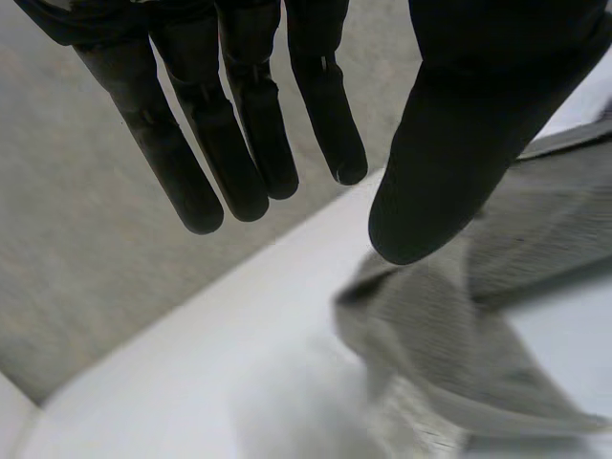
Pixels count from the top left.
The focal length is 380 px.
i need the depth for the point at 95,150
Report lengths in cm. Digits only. 56.2
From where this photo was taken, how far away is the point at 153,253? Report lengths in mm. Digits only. 614
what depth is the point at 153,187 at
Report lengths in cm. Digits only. 60.0
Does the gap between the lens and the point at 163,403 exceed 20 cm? Yes
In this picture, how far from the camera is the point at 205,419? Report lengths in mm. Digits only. 388
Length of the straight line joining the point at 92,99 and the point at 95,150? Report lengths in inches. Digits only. 2.9
